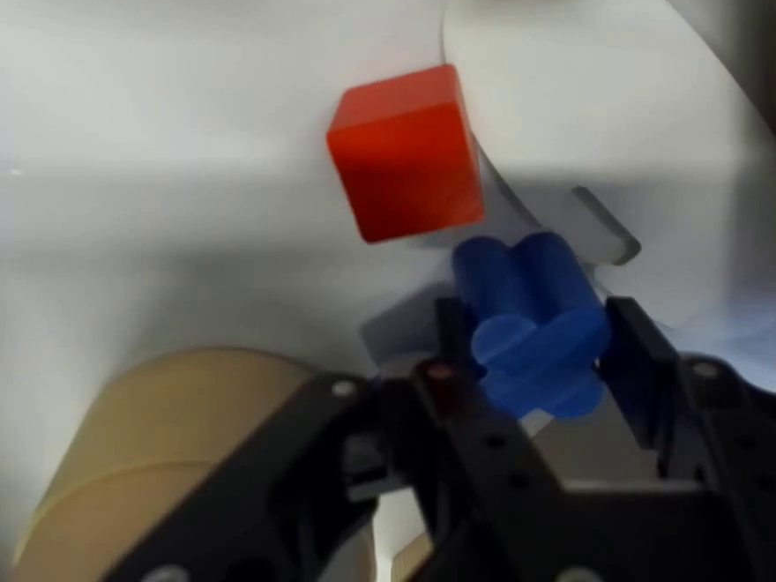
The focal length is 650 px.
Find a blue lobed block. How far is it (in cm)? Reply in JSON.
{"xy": [535, 340], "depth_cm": 15.4}
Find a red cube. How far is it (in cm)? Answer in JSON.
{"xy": [410, 163], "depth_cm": 13.8}
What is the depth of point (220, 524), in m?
0.087
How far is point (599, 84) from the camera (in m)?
0.165
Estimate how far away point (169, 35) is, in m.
0.149
